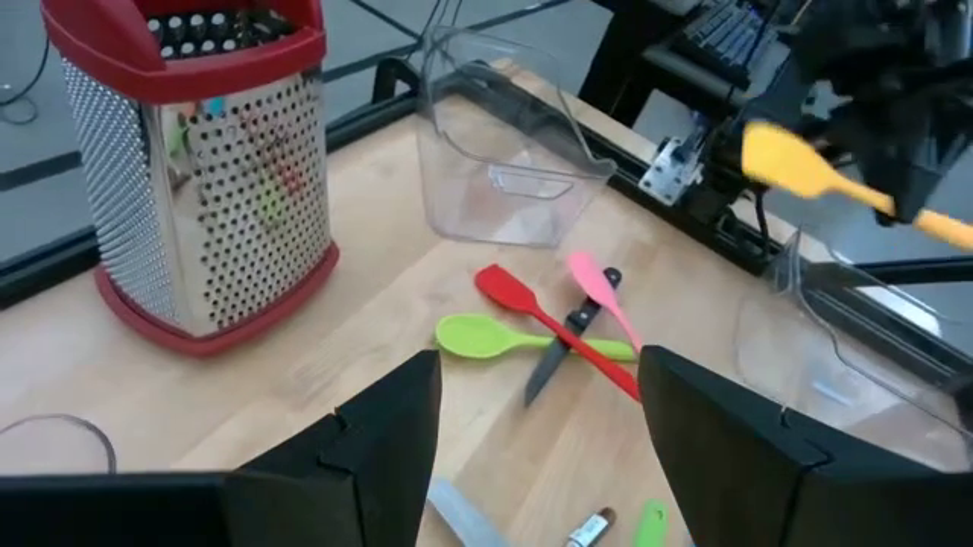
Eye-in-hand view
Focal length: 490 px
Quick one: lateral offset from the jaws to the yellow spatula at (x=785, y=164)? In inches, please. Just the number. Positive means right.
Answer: +6.8
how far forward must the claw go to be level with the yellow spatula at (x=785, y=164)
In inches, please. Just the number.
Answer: 8.4
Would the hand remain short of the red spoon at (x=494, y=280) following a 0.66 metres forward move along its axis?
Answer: no
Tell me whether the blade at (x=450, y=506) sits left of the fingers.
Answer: yes
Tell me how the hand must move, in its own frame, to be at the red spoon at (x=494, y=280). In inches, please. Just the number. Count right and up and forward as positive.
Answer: (-0.3, -4.2, +13.5)
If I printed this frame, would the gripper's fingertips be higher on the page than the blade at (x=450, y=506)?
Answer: yes
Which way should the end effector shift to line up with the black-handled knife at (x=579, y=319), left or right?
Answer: right
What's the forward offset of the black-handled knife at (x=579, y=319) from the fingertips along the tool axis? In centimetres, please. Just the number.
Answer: 31.2
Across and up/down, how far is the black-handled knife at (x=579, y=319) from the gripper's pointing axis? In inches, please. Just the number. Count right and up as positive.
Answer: (+2.8, -5.2)
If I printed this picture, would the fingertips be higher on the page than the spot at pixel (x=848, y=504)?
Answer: yes
